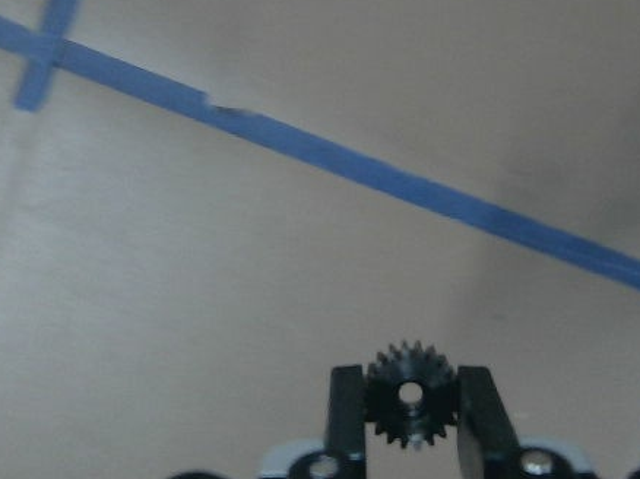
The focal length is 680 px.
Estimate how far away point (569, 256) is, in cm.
23.1
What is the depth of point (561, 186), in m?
0.229
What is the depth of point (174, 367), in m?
0.233
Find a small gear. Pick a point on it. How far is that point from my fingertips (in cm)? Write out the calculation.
Where the fingertips would meet: pixel (409, 409), depth ~ 16.0 cm
Small gear: pixel (409, 380), depth ~ 14.5 cm
Forward = object depth - fingertip depth = 14.5 - 16.0 = -1.5 cm
Right of the fingertips ~ -0.1 cm
Down from the fingertips ~ -1.2 cm
Distance = sqrt(forward**2 + right**2 + down**2) = sqrt((-1.5)**2 + (-0.1)**2 + (-1.2)**2) = 1.9 cm
